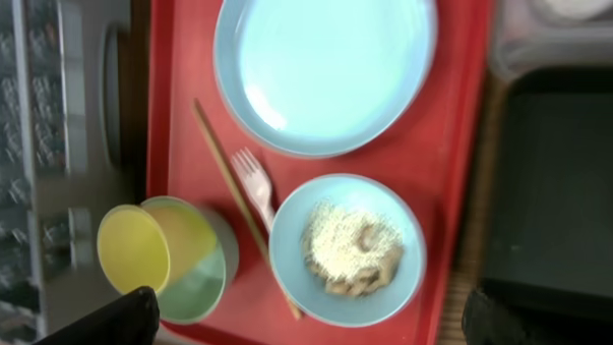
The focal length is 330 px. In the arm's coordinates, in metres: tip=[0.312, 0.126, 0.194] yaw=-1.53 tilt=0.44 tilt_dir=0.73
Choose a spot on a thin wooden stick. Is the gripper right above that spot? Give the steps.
Thin wooden stick: pixel (205, 126)
Where the gripper would land: (375, 205)
Offset right in the image ≈ -0.170 m
Offset up in the image ≈ 0.068 m
Image right, in the arm's axes = (cos(yaw), sin(yaw)) = (cos(-1.53), sin(-1.53)) = (0.041, -0.999)
Image up, in the arm's axes = (-sin(yaw), cos(yaw)) = (0.999, 0.041)
Move = offset right × image right + offset up × image up = -0.170 × (0.041, -0.999) + 0.068 × (0.999, 0.041) = (0.061, 0.173) m
New position = tip + move = (0.312, 0.126) + (0.061, 0.173) = (0.373, 0.299) m
Length of the move = √(0.061² + 0.173²) = 0.183 m
Lined up (within 0.02 m)? 0.183 ≥ 0.02, so no
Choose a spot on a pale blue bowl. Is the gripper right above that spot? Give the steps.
Pale blue bowl: pixel (352, 191)
Where the gripper would land: (375, 205)
Offset right in the image ≈ -0.019 m
Offset up in the image ≈ 0.011 m
Image right, in the arm's axes = (cos(yaw), sin(yaw)) = (cos(-1.53), sin(-1.53)) = (0.041, -0.999)
Image up, in the arm's axes = (-sin(yaw), cos(yaw)) = (0.999, 0.041)
Move = offset right × image right + offset up × image up = -0.019 × (0.041, -0.999) + 0.011 × (0.999, 0.041) = (0.010, 0.019) m
New position = tip + move = (0.312, 0.126) + (0.010, 0.019) = (0.322, 0.145) m
Length of the move = √(0.010² + 0.019²) = 0.021 m
Lined up (within 0.02 m)? 0.021 ≥ 0.02, so no
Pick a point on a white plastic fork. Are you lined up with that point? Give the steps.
White plastic fork: pixel (248, 168)
Where the gripper would land: (375, 205)
Offset right in the image ≈ -0.121 m
Offset up in the image ≈ 0.027 m
Image right, in the arm's axes = (cos(yaw), sin(yaw)) = (cos(-1.53), sin(-1.53)) = (0.041, -0.999)
Image up, in the arm's axes = (-sin(yaw), cos(yaw)) = (0.999, 0.041)
Move = offset right × image right + offset up × image up = -0.121 × (0.041, -0.999) + 0.027 × (0.999, 0.041) = (0.022, 0.122) m
New position = tip + move = (0.312, 0.126) + (0.022, 0.122) = (0.334, 0.248) m
Length of the move = √(0.022² + 0.122²) = 0.124 m
Lined up (within 0.02 m)? 0.124 ≥ 0.02, so no
